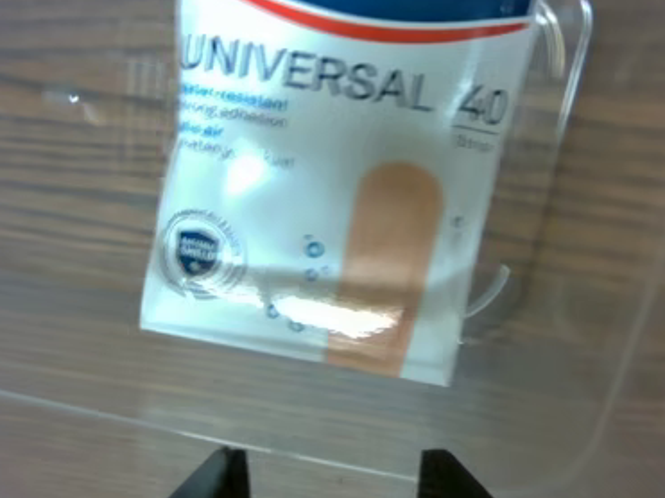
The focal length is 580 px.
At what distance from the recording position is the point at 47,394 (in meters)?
0.209

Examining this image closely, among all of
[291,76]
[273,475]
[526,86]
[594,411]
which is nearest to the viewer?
[291,76]

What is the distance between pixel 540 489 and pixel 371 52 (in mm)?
157

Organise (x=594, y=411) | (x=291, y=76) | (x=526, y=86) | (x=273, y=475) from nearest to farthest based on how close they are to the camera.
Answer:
1. (x=291, y=76)
2. (x=526, y=86)
3. (x=594, y=411)
4. (x=273, y=475)

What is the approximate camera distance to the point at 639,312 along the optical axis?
0.175 metres

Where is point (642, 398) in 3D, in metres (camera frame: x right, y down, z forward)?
(0.098, 0.047, 0.182)

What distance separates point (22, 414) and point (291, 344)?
0.138m

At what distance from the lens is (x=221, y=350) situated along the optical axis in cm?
19.6

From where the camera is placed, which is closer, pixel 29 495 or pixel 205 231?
pixel 205 231

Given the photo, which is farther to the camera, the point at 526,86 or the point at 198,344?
the point at 198,344

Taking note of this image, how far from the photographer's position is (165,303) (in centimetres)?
13.5

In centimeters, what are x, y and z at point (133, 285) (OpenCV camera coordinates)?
(-6.7, 1.2, 19.3)

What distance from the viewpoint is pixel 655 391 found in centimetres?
18.1

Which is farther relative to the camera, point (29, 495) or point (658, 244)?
point (29, 495)

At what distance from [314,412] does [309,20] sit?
130 millimetres

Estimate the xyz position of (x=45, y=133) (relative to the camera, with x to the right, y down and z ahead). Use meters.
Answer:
(-0.091, -0.037, 0.183)

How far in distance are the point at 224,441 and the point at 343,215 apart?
117 millimetres

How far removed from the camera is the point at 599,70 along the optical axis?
160mm

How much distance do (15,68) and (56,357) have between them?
9.8cm

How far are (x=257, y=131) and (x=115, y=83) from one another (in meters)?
0.077

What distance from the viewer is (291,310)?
0.132 metres

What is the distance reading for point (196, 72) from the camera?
0.121 meters

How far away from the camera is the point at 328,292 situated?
0.131 metres
